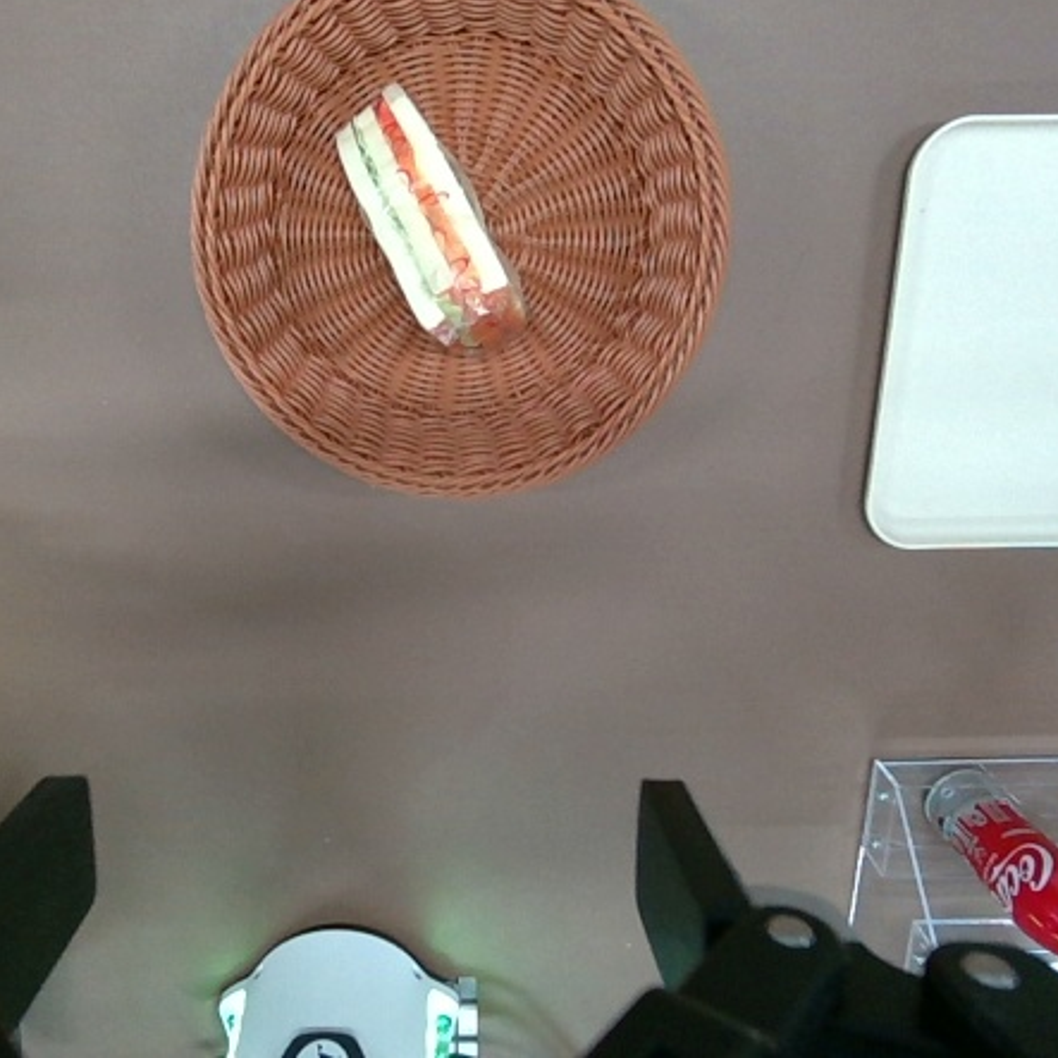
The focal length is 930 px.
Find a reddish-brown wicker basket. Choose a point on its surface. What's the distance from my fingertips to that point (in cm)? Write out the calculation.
Where the fingertips would meet: at (372, 793), depth ≈ 16.3 cm
Reddish-brown wicker basket: at (564, 101), depth ≈ 52.2 cm
Forward = object depth - fingertip depth = 52.2 - 16.3 = 35.9 cm
Right of the fingertips ≈ 8.2 cm
Down from the fingertips ≈ -27.6 cm
Distance = sqrt(forward^2 + right^2 + down^2) = sqrt(35.9^2 + 8.2^2 + (-27.6)^2) = 46.0 cm
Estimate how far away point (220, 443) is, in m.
0.598
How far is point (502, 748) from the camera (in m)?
0.669
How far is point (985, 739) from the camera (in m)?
0.666
